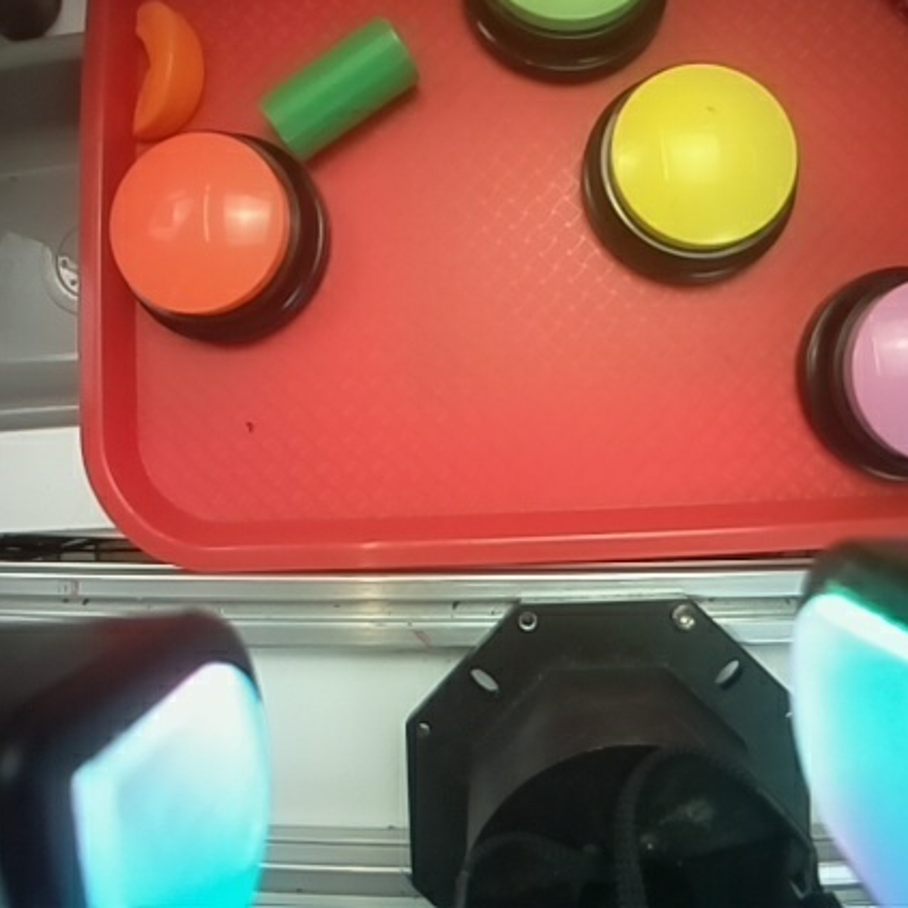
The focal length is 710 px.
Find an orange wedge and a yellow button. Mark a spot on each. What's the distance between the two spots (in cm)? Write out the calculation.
Orange wedge: at (166, 69), depth ~ 31.8 cm
Yellow button: at (698, 164), depth ~ 29.6 cm
Offset in the image plane ~ 24.7 cm
Depth offset = 31.8 - 29.6 = 2.2 cm
Distance = sqrt(offset in the image plane**2 + depth offset**2) = sqrt(24.7**2 + 2.2**2) = 24.8 cm
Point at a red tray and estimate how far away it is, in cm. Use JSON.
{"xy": [509, 460], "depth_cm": 32.6}
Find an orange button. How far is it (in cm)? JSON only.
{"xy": [213, 228], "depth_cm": 29.2}
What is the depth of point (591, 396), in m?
0.328
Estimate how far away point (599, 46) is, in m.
0.317
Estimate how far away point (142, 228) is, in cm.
29.2
